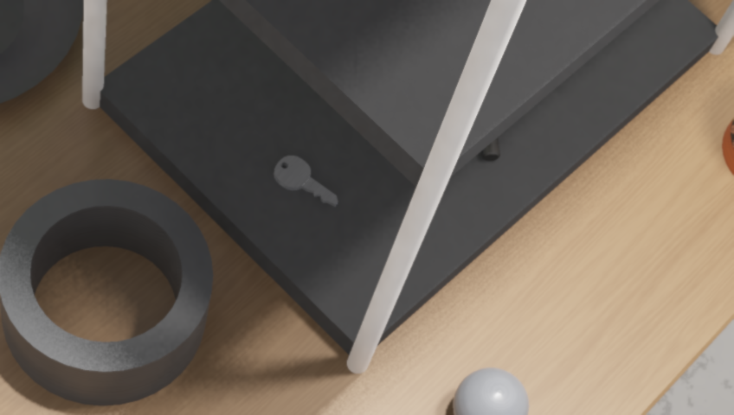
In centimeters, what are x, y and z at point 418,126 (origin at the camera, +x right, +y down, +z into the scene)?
(2.2, -3.5, 70.3)

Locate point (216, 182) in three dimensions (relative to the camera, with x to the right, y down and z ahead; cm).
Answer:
(-8.2, -1.4, 89.3)

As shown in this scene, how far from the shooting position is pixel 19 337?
0.81 meters

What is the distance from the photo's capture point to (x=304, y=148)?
0.91 metres

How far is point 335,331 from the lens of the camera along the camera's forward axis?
0.87 meters

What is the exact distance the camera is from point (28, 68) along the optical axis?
2.992 ft

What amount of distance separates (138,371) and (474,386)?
0.566ft

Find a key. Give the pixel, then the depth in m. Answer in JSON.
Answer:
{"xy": [301, 179], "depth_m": 0.899}

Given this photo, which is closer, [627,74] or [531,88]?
[531,88]

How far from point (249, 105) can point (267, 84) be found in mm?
17

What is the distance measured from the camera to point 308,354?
0.87 meters

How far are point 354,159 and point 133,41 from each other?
0.15 m

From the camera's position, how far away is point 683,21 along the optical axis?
3.269 feet

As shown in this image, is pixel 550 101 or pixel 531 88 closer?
pixel 531 88

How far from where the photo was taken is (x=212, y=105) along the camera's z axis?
915 millimetres

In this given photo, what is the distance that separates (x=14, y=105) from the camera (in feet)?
3.00

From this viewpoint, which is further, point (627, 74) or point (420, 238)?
point (627, 74)

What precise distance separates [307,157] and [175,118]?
7.7 cm
